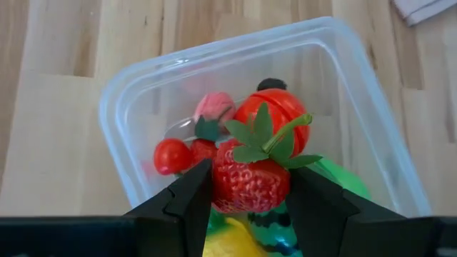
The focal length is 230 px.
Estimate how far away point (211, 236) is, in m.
0.153
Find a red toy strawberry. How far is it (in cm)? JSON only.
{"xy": [253, 161], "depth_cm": 8.9}
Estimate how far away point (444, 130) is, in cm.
28.1
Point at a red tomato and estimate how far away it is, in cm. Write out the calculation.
Pixel: (172, 153)
Opposite edges: (154, 159), (190, 152)
Size in the image = √((190 - 154)² + (159 - 152)²) = 37 px
True size ≈ 2.5 cm
Depth = focal length · true size / size in the image = 230 · 2.5 / 37 = 15.5 cm
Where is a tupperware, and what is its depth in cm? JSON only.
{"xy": [307, 53], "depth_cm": 23.2}
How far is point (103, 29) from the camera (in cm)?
17.3
